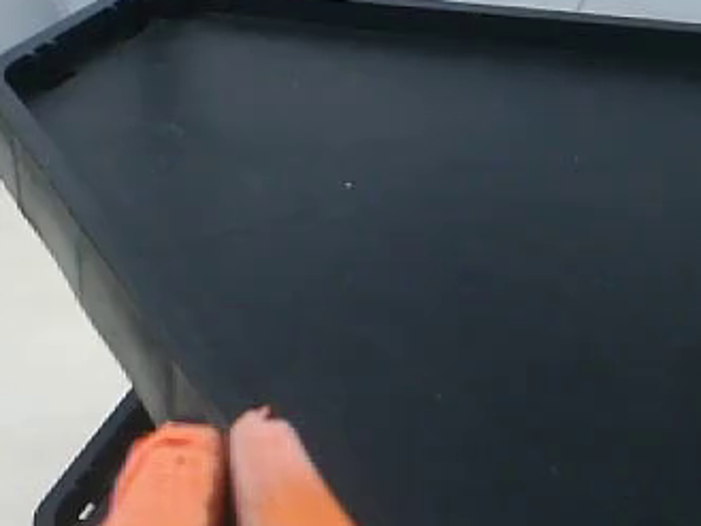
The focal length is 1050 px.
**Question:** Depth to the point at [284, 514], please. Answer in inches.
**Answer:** ~3.6 inches

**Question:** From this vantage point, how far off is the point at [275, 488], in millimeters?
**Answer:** ~96 millimeters

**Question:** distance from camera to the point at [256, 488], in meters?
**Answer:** ~0.096 meters

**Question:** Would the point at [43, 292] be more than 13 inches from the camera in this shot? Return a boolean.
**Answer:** true

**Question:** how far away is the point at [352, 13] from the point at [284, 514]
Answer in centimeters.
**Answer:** ~34.4 centimeters

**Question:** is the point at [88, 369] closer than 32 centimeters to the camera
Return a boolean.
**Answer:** false

